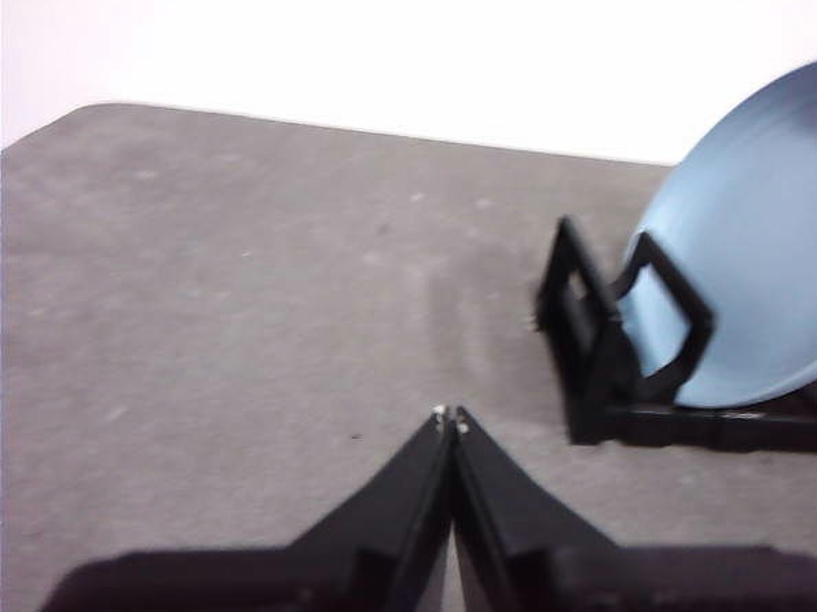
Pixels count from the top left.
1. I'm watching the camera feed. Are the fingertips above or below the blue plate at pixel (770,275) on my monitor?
below
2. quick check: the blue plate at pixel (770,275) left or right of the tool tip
right
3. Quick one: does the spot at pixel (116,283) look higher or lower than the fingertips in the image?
higher
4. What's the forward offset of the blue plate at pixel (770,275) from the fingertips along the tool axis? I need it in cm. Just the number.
21.6
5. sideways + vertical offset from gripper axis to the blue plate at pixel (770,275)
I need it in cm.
right by 17.7, down by 3.6
